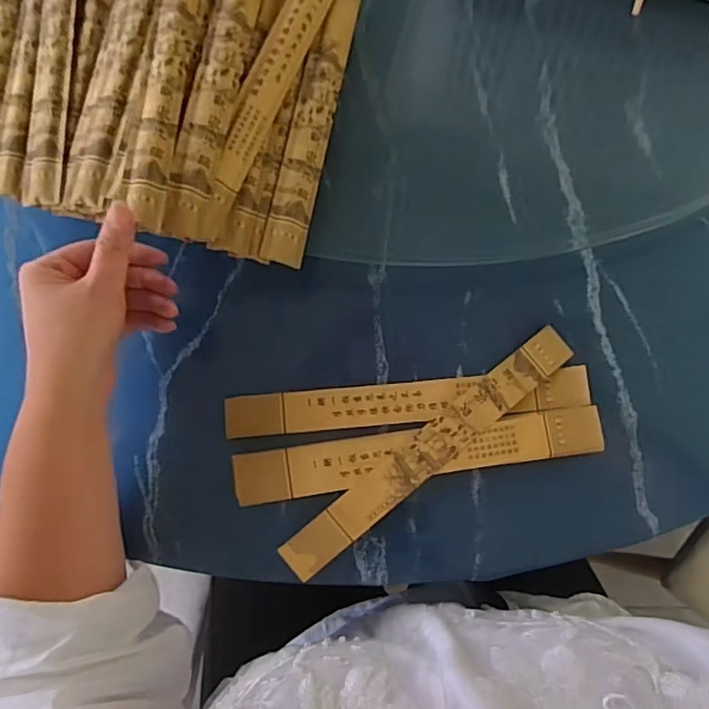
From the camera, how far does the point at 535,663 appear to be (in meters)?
0.296

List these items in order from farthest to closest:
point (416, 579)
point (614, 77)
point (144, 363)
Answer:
point (614, 77), point (144, 363), point (416, 579)

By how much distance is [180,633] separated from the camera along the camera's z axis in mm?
396

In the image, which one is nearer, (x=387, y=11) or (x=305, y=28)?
(x=305, y=28)

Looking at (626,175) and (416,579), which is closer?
(416,579)

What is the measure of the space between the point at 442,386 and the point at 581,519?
0.145 metres

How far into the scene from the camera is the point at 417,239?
18.71 inches

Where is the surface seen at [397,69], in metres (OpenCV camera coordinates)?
(0.037, -0.227, 0.513)

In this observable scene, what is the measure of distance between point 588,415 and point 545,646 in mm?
176

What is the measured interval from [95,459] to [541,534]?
1.028ft

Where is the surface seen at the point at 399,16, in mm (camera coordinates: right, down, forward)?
(40, -275, 529)

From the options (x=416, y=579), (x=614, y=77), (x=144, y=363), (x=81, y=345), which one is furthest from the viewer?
(x=614, y=77)

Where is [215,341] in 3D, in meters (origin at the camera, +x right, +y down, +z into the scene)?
(-0.108, -0.007, 0.477)

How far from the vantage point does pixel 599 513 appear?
0.415 metres

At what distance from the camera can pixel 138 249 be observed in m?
0.406

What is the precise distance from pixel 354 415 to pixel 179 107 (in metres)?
0.236

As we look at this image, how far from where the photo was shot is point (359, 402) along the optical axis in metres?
0.438

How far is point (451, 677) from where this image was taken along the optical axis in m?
0.291

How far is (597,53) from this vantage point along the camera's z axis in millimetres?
513

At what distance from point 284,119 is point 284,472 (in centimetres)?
25.3

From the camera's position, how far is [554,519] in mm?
418

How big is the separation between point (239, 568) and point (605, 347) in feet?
1.082

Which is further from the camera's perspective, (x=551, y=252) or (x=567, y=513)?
(x=551, y=252)
